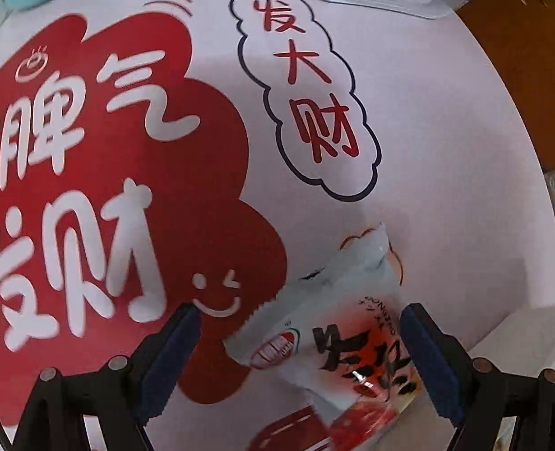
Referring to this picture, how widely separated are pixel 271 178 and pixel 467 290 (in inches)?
7.39

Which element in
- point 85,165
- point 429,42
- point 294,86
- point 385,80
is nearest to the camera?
point 85,165

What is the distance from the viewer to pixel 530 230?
25.2 centimetres

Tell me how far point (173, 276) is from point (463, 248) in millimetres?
222

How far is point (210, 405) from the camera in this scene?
126mm

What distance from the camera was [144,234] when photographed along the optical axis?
13.4 centimetres

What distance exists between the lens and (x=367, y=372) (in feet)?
0.310

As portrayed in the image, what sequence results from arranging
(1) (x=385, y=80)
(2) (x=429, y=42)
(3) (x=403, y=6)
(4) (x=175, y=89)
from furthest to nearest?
1. (2) (x=429, y=42)
2. (3) (x=403, y=6)
3. (1) (x=385, y=80)
4. (4) (x=175, y=89)

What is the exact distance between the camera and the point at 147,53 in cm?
15.1

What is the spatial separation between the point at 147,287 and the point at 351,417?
0.114 metres

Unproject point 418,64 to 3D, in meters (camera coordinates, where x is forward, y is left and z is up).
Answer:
(0.232, -0.146, 0.174)

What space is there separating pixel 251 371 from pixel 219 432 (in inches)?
1.73

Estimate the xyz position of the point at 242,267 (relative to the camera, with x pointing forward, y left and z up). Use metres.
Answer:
(0.146, 0.018, -0.022)

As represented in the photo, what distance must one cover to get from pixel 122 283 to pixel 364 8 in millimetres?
338

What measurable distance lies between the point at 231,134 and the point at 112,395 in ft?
0.472

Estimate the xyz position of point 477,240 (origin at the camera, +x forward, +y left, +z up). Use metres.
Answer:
(0.207, -0.183, -0.013)

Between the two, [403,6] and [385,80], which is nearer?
[385,80]

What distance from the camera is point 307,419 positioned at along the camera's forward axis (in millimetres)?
138

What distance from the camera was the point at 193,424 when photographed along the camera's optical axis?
12.0 cm

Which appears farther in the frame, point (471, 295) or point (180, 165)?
point (471, 295)

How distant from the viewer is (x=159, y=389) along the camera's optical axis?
2.86 inches

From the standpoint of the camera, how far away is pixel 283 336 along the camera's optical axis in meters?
0.100

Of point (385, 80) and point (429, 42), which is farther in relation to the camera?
point (429, 42)
